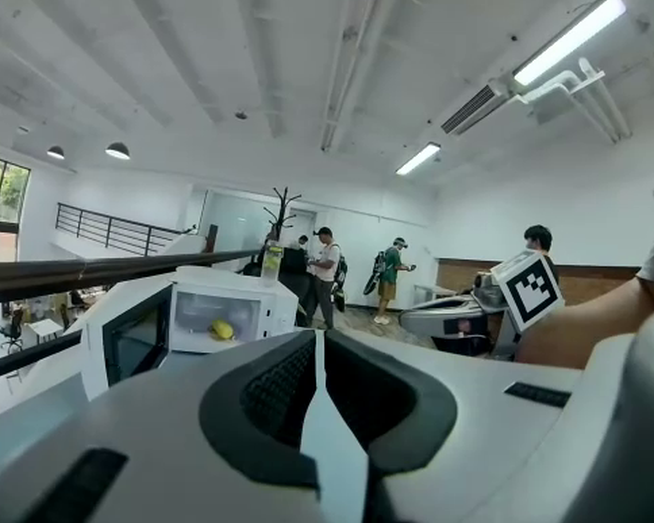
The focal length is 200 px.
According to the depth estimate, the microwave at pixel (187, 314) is 0.75m from the camera.
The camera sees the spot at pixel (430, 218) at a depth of 4.65m.
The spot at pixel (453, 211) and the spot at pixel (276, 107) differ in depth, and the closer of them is the spot at pixel (276, 107).
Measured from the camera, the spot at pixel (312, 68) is 2.06m away.
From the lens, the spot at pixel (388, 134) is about 3.26m away.
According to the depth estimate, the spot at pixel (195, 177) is 3.97m from the camera.
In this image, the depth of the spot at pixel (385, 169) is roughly 4.43m.
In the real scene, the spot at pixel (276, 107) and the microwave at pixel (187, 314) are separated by 3.85m, point to point.
